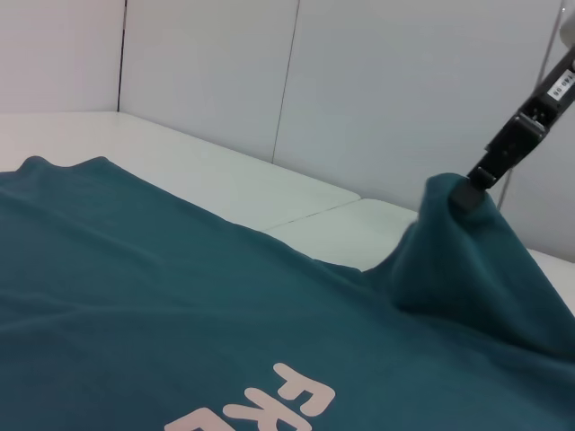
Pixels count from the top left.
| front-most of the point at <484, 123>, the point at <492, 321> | The point at <492, 321> |
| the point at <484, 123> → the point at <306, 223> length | 29 centimeters |
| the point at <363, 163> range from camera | 87 centimeters |
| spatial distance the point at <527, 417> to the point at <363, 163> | 56 centimeters |
